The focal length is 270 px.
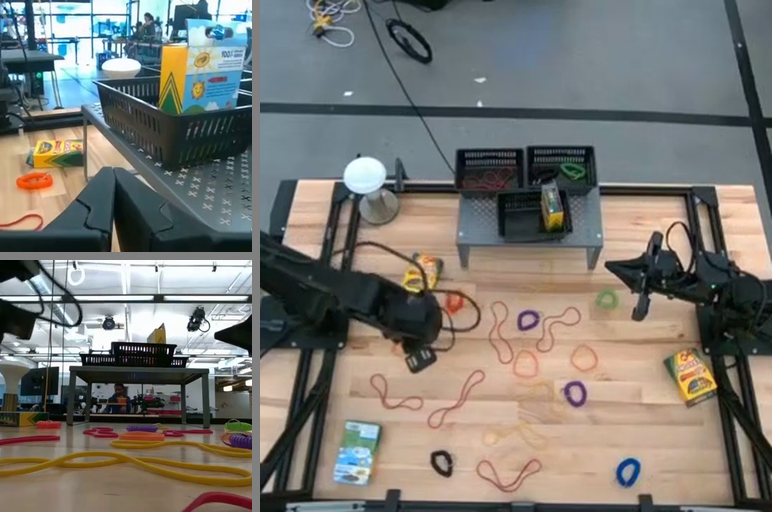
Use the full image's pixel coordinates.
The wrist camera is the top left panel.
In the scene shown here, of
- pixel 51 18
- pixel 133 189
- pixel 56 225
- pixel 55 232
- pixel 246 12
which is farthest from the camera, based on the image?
pixel 246 12

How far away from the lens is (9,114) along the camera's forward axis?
2.162 feet

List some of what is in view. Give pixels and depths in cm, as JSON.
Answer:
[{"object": "upright yellow box", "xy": [201, 65], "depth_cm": 21.3}]

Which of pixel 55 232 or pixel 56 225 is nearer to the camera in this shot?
pixel 55 232

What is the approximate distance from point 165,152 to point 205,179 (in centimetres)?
3.6

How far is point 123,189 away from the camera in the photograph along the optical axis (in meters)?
0.08

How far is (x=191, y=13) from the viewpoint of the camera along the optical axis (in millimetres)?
4168

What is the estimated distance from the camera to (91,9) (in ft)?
14.02

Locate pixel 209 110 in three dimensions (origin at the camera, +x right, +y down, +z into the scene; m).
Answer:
(0.069, -0.013, 0.234)

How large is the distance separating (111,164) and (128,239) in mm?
446

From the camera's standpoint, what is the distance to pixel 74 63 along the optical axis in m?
4.53

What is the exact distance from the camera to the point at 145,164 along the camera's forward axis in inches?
9.24

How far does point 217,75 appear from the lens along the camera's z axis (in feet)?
0.74

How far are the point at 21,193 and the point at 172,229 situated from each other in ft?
1.32

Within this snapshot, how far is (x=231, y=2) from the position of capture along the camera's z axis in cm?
452.3

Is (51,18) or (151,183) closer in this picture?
(151,183)

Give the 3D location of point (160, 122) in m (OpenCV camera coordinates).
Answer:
(0.027, -0.003, 0.216)

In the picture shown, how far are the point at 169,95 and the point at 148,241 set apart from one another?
0.17 meters
